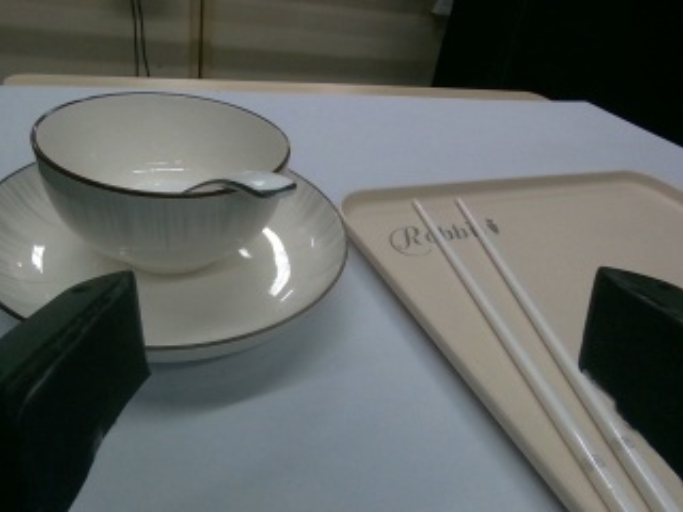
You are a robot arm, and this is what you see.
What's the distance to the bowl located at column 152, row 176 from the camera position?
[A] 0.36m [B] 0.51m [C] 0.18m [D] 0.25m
D
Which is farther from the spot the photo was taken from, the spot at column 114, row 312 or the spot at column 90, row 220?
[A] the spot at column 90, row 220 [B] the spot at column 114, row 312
A
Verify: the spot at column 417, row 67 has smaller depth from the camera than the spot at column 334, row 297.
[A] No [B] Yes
A
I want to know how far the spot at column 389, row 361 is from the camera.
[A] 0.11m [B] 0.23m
B
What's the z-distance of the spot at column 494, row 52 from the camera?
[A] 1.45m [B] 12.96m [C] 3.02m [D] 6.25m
A
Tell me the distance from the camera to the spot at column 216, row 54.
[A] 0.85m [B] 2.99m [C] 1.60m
C
